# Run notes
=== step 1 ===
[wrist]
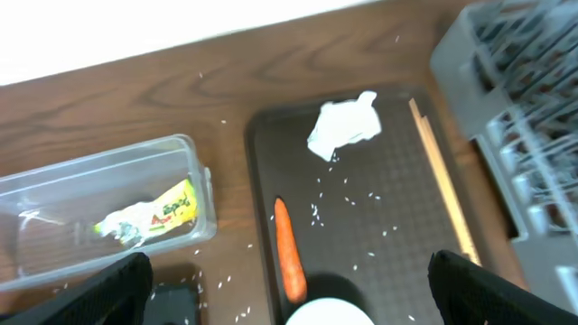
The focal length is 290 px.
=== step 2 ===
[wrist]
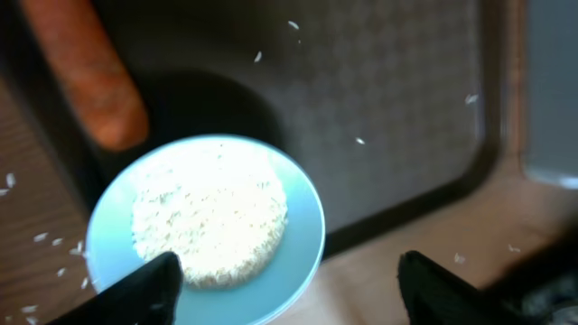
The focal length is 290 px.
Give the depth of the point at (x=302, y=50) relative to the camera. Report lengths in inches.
It's 7.2 inches away.
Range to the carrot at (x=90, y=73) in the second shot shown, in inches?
The camera is 5.3 inches from the carrot at (x=90, y=73) in the second shot shown.
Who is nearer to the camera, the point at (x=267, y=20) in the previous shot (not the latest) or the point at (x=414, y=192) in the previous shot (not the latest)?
It's the point at (x=414, y=192) in the previous shot (not the latest).
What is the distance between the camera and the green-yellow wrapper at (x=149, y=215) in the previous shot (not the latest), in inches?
16.1 inches from the camera.
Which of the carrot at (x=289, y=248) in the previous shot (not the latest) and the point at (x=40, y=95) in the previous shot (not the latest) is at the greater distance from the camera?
The point at (x=40, y=95) in the previous shot (not the latest) is the farther one.
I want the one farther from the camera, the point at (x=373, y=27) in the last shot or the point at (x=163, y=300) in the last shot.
the point at (x=373, y=27) in the last shot
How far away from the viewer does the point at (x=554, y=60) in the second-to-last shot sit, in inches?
Somewhere near 18.4 inches.
